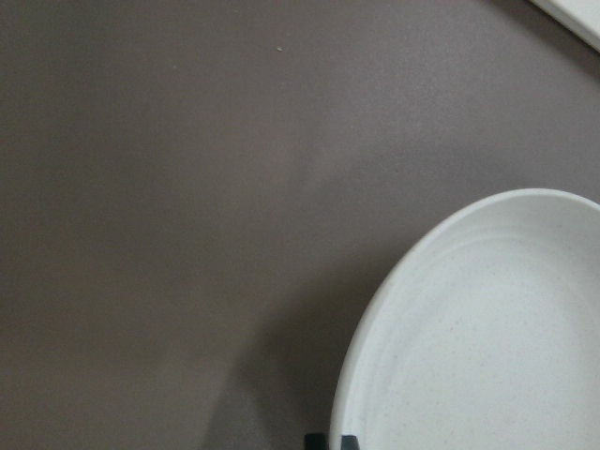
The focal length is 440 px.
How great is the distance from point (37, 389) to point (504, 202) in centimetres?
19.7

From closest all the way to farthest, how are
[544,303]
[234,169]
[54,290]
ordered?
[54,290] < [234,169] < [544,303]

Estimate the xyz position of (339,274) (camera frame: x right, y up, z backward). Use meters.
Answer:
(0.018, -0.021, -0.198)

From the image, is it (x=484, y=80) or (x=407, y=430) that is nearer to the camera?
(x=407, y=430)

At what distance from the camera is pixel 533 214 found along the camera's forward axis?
192mm

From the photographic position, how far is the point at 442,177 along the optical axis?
21.6cm

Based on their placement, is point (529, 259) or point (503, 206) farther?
point (529, 259)

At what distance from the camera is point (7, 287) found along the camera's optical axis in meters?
0.16

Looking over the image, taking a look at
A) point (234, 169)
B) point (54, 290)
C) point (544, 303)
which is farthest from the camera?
point (544, 303)

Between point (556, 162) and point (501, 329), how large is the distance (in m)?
0.10

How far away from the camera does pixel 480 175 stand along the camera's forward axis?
223mm

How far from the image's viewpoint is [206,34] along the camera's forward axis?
0.619ft

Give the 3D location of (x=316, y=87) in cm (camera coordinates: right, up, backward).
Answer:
(0.7, 6.4, -20.1)

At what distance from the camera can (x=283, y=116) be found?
195 millimetres

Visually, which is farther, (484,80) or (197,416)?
(484,80)

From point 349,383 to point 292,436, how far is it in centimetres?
4.4

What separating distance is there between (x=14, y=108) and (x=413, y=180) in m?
0.17

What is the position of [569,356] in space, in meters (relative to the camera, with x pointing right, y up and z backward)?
(0.135, -0.065, -0.217)

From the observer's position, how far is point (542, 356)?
21.2cm

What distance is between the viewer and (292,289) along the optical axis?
19.1 cm

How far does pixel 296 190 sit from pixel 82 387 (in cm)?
11.6

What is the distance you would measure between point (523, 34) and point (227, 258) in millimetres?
201

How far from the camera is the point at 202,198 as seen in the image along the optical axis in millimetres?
183
